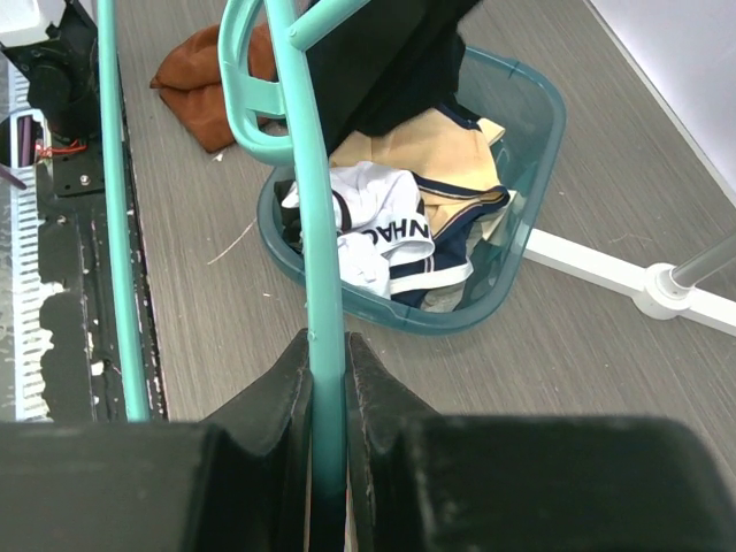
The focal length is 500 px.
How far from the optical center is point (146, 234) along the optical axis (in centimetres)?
53.0

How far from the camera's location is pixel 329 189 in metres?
0.111

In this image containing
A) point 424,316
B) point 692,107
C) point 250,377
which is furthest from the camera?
point 692,107

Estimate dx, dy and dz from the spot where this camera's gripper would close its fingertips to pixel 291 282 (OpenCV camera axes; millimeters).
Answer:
(-70, -13, 377)

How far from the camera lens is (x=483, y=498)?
0.032 metres

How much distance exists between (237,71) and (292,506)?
0.364 feet

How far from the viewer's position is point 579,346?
0.533 m

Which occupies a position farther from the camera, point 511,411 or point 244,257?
point 244,257

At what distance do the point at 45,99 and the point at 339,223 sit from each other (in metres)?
0.331

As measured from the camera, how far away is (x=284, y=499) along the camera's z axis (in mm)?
70

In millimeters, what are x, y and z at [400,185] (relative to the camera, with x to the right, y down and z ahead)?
(30, -86, 479)

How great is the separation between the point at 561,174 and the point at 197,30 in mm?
526

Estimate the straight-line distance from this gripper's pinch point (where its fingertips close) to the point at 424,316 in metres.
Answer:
0.293

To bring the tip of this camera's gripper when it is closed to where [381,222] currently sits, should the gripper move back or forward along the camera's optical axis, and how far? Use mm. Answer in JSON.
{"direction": "forward", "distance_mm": 334}

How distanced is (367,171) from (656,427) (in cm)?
46.9

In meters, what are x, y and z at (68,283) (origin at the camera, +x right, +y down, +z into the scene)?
(-0.307, 0.008, 0.490)

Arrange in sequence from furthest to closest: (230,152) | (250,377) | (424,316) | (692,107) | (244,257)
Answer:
(692,107) > (230,152) > (244,257) > (250,377) > (424,316)

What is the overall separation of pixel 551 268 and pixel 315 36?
0.505 m

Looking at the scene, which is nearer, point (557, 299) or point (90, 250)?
point (90, 250)

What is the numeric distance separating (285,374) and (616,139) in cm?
69.4

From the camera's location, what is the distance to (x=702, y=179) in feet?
2.160

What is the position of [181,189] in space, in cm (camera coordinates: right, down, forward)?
(-21.5, -10.0, 56.1)

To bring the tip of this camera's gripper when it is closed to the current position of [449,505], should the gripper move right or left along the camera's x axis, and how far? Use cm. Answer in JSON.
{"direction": "right", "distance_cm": 1.7}

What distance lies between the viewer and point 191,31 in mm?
676

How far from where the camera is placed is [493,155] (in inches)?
24.76

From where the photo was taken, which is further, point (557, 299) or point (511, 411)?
point (557, 299)

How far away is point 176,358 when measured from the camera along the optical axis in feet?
1.557
